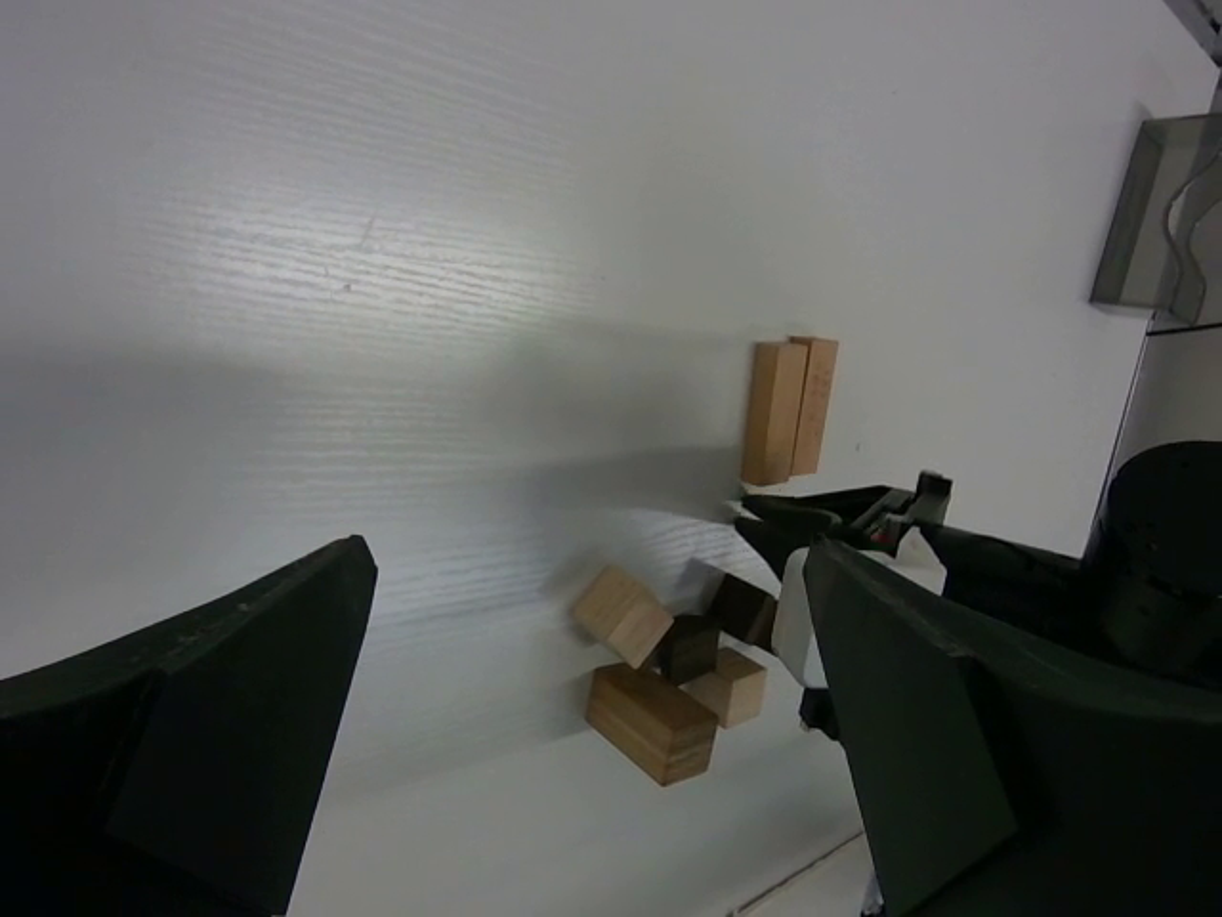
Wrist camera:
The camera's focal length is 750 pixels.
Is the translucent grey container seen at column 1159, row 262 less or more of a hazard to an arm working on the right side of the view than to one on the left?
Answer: more
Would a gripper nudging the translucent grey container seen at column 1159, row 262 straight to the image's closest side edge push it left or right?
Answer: right
